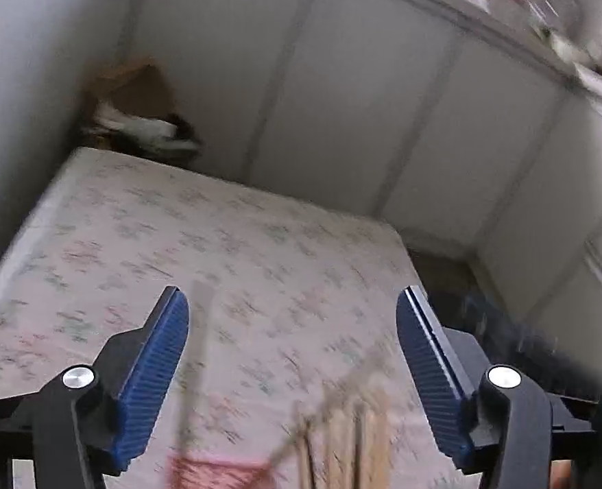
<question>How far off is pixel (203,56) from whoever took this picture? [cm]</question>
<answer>The camera is separated from pixel (203,56) by 93.9 cm.</answer>
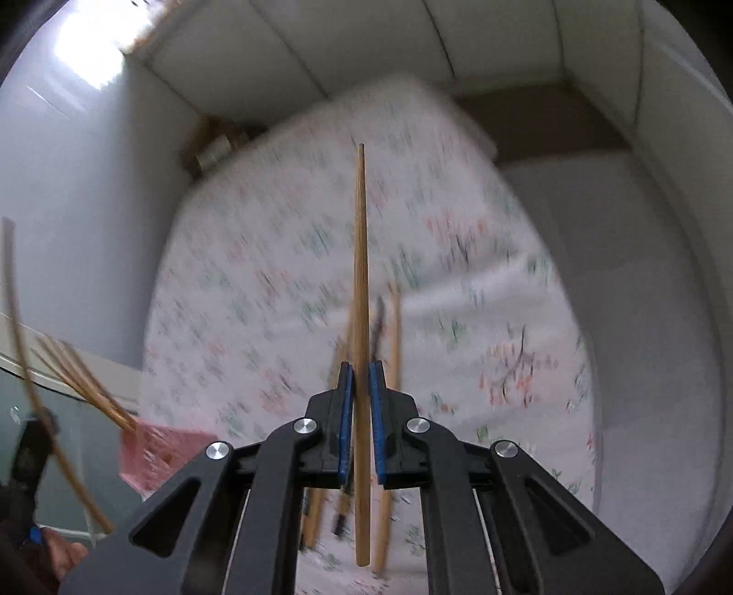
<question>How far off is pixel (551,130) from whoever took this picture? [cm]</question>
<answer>The camera is separated from pixel (551,130) by 52.8 cm.</answer>
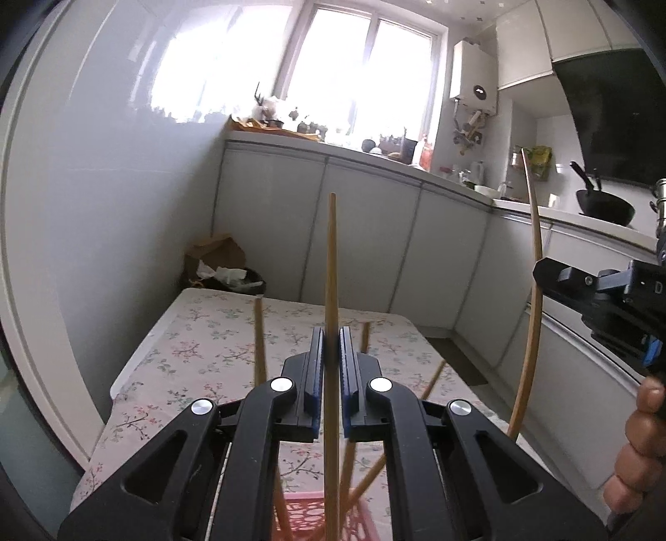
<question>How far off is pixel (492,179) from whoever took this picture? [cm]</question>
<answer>The camera is separated from pixel (492,179) by 133.9 cm.</answer>
